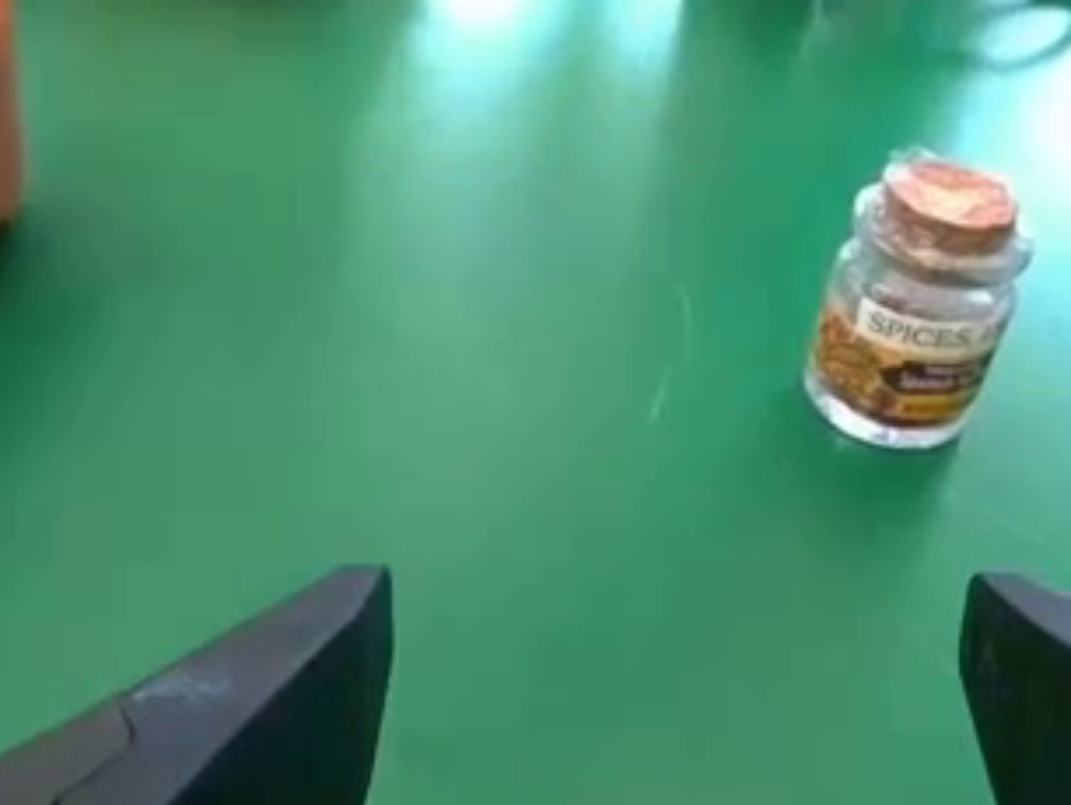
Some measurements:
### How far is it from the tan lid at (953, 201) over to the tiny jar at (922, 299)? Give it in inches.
About 0.8 inches, straight-line.

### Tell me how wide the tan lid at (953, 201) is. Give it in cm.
I'd estimate 2.7 centimeters.

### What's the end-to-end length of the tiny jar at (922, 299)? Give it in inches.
About 2.5 inches.

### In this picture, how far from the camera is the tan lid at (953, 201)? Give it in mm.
About 234 millimeters from the camera.

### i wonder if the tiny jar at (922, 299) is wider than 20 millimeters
yes

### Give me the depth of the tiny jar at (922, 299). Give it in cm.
Estimated at 23.8 centimeters.

